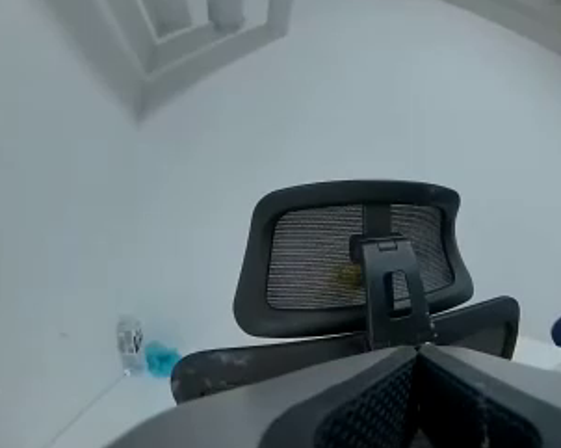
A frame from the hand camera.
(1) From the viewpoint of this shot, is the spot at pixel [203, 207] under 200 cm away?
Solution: yes
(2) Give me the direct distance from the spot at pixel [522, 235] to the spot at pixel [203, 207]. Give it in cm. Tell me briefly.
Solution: It's about 145.2 cm.
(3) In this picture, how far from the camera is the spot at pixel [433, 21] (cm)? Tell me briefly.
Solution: It's roughly 110.5 cm from the lens.
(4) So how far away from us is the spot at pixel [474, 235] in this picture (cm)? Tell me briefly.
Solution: The spot at pixel [474, 235] sits about 104.5 cm away.
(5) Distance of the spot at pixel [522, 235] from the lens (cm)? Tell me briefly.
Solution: It's roughly 104.9 cm from the lens.
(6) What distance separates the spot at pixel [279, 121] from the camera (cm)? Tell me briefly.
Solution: About 102.8 cm.
